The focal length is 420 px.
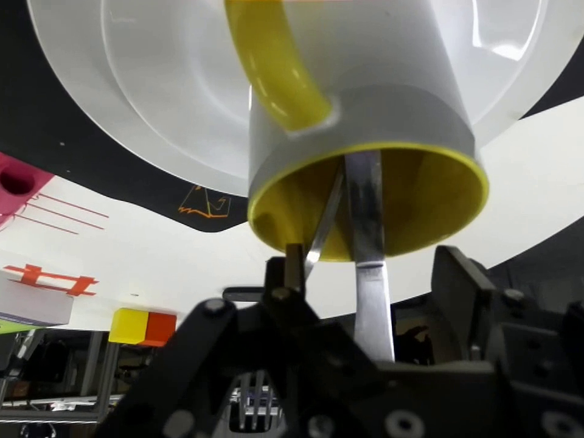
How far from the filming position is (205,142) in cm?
24.4

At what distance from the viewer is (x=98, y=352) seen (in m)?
4.417

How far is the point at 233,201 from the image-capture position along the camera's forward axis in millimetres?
365

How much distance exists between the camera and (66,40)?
18.2cm

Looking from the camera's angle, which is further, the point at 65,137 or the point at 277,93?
the point at 65,137

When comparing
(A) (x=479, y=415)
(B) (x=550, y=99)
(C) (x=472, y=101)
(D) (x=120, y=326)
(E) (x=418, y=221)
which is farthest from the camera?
(D) (x=120, y=326)

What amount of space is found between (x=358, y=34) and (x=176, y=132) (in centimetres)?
13.1

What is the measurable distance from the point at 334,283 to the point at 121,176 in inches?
13.54

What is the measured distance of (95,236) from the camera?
0.441 metres

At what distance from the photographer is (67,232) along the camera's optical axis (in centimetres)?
43.5

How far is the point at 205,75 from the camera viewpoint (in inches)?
8.17

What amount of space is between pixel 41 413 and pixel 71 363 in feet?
11.438

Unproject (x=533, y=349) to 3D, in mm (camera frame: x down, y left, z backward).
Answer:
(29, -53, -92)

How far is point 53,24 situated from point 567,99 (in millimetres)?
276

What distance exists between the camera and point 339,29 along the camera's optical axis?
13.6 centimetres

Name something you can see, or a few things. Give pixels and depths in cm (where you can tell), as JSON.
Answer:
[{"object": "metal knife", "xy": [372, 297]}, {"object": "fork", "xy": [325, 222]}, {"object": "cup", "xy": [379, 103], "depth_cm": 12.1}]

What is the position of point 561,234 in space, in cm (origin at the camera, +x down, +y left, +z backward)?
(7.9, -137.7, -213.9)

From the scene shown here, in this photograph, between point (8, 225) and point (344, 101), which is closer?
point (344, 101)
